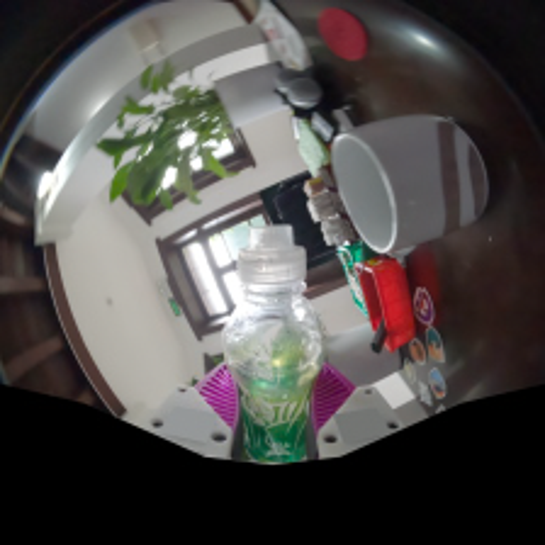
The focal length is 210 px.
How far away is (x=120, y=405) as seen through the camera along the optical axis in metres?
1.476

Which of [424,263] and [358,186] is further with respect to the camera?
[424,263]

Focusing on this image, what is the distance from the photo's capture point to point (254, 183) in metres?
3.180

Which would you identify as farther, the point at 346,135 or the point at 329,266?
the point at 329,266

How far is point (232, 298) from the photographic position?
12.567 feet

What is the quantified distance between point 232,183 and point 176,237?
1.306 m

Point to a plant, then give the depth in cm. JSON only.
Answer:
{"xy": [166, 135], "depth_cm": 39.2}

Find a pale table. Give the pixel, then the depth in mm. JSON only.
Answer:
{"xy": [98, 293], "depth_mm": 2058}

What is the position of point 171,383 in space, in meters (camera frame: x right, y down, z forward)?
(-1.589, 1.738, 2.682)

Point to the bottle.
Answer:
(268, 341)

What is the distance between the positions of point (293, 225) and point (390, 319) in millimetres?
644

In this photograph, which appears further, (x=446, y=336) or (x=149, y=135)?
(x=149, y=135)

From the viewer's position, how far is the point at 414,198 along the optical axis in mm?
83

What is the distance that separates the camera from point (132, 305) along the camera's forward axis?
2.654 metres

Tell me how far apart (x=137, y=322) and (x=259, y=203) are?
2.655 metres

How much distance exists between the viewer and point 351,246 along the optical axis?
36.7 centimetres

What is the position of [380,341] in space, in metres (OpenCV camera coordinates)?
(0.146, 0.097, 0.253)

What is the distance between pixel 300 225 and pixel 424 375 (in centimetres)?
70.7

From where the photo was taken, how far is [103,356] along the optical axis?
1.716 metres

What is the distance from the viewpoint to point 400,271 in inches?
10.42

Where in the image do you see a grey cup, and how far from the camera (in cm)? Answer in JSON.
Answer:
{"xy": [378, 183], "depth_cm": 12.8}
